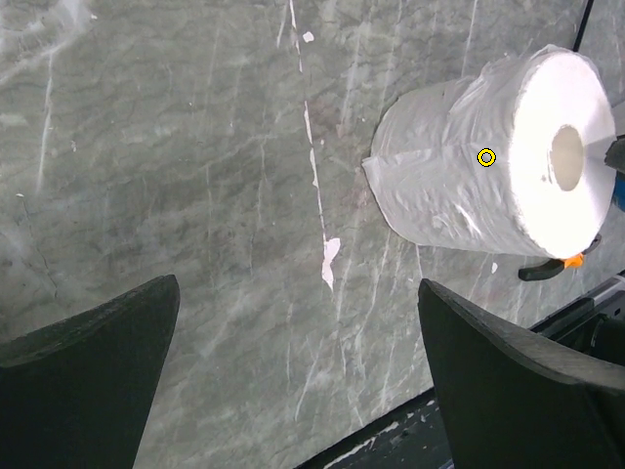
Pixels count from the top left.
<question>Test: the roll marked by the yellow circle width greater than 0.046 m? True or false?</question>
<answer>true</answer>
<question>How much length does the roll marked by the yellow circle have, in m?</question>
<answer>around 0.146 m</answer>
